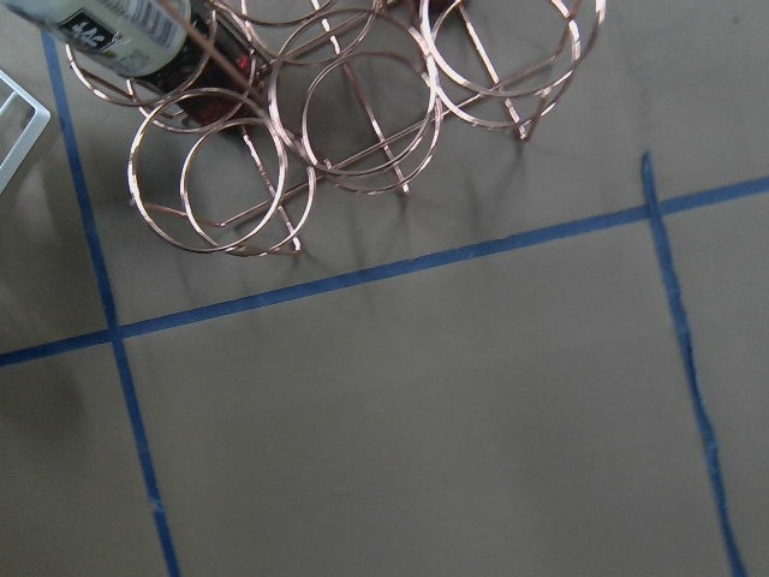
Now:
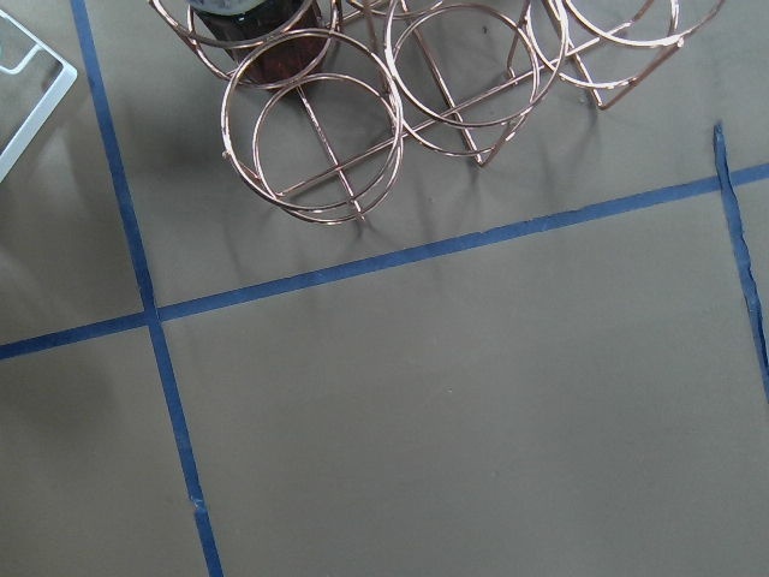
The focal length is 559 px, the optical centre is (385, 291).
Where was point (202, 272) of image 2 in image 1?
[157, 294]
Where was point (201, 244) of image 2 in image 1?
[156, 269]
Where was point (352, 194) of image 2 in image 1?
[288, 224]
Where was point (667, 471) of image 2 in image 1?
[590, 495]
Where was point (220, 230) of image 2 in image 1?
[173, 256]
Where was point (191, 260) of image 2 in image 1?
[148, 283]
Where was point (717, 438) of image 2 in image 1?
[642, 465]
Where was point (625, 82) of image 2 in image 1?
[529, 121]
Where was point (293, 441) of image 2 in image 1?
[238, 451]
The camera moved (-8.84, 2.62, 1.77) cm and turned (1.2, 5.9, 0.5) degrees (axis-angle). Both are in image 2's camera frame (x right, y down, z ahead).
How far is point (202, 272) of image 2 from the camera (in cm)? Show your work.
Same point in image 1: (157, 294)
Lens distortion: small
Without the rotation = (157, 294) rotated by (-1.2, -5.9, -0.5) degrees = (87, 309)
Parallax in x = 87 - 202 = -115 px
Pixels from centre = 87 - 385 = -298 px
Depth = (focal length × move right - pixels from centre × move ahead) / parallax = (559 × (-8.84) - (-298) × 1.77) / (-115) = (-4941.56 - (-527.46)) / (-115) = -4414.1 / (-115) = 38.4 cm
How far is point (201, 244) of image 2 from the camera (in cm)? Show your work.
Same point in image 1: (156, 269)
Lens distortion: small
Without the rotation = (156, 269) rotated by (-1.2, -5.9, -0.5) degrees = (86, 282)
Parallax in x = 86 - 201 = -115 px
Pixels from centre = 86 - 385 = -299 px
Depth = (focal length × move right - pixels from centre × move ahead) / parallax = (559 × (-8.84) - (-299) × 1.77) / (-115) = (-4941.56 - (-529.23)) / (-115) = -4412.33 / (-115) = 38.4 cm
